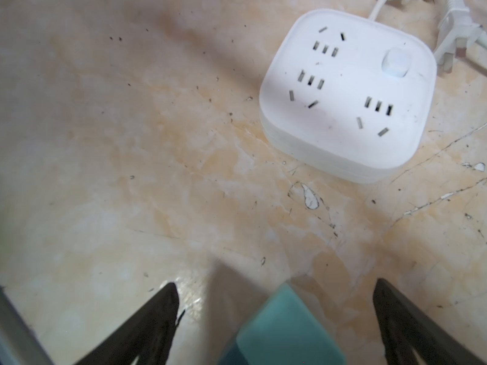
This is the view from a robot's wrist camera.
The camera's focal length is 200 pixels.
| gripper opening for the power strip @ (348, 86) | 3.8 inches |
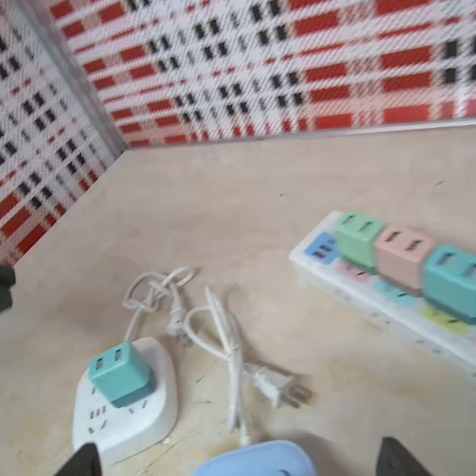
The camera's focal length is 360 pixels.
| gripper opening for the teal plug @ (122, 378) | 1.9 inches |
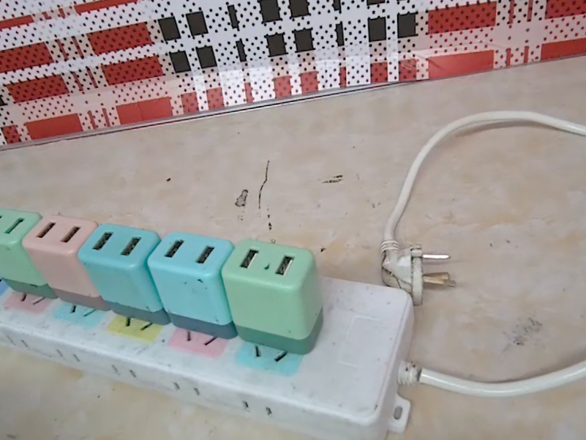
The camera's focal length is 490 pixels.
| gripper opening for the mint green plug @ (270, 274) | 1.8 inches |
